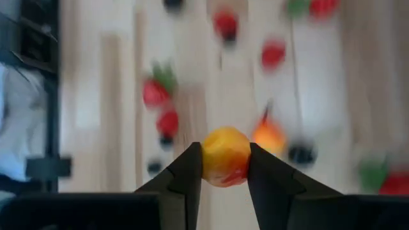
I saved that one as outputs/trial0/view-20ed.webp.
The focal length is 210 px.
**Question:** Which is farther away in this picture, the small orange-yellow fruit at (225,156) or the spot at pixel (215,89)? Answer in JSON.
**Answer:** {"answer": "spot at pixel (215,89)"}

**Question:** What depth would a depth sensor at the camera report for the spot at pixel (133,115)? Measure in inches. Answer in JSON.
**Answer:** {"answer_in": 9.4}

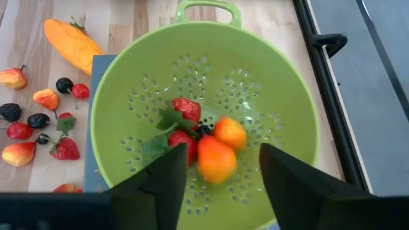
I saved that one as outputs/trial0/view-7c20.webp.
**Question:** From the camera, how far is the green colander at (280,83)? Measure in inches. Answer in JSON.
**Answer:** {"answer_in": 6.9}

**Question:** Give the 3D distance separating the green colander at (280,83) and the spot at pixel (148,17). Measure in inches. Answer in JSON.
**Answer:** {"answer_in": 13.3}

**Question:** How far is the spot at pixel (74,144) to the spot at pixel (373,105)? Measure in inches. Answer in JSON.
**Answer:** {"answer_in": 75.4}

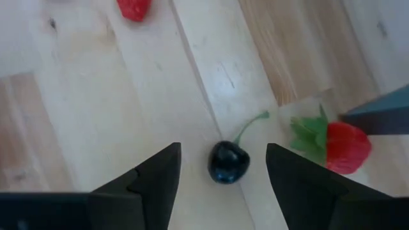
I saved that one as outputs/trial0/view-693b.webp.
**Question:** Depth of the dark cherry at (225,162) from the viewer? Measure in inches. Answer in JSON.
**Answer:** {"answer_in": 4.9}

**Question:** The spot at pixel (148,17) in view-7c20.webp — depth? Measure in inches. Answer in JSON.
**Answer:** {"answer_in": 16.1}

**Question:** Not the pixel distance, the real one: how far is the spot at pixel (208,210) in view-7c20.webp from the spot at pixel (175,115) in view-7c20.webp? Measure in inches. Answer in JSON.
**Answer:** {"answer_in": 3.0}

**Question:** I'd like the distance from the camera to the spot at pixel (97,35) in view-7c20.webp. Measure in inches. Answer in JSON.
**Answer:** {"answer_in": 14.9}

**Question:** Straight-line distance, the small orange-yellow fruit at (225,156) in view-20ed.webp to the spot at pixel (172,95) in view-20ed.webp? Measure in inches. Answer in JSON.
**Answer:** {"answer_in": 5.8}

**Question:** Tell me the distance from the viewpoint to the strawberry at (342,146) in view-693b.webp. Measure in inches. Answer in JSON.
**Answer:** {"answer_in": 4.9}

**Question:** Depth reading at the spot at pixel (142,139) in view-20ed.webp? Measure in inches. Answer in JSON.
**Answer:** {"answer_in": 9.2}

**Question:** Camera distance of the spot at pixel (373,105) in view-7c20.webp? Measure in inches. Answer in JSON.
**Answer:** {"answer_in": 60.7}

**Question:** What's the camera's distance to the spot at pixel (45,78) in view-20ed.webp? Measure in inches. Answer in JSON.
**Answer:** {"answer_in": 9.9}

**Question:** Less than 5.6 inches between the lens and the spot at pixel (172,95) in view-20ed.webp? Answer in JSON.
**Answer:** {"answer": false}

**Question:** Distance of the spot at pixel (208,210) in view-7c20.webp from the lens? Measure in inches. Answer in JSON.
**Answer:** {"answer_in": 5.6}

